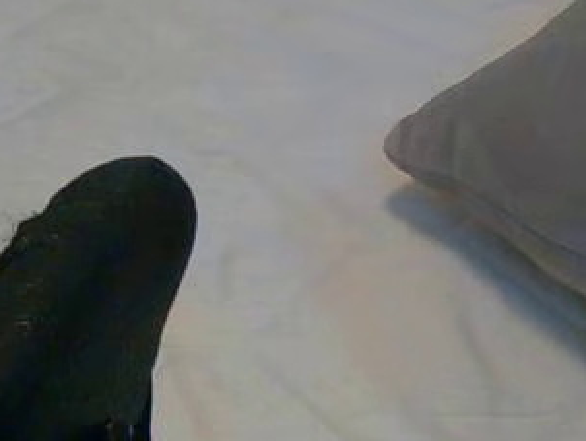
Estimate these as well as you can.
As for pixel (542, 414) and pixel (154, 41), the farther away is pixel (154, 41).
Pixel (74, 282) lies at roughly 0.074 meters from the camera.
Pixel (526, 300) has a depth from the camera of 0.346 meters.
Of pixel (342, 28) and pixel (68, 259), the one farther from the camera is pixel (342, 28).
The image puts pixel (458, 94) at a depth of 0.334 meters.
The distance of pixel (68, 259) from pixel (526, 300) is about 0.298 meters.
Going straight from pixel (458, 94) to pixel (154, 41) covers 0.266 meters.
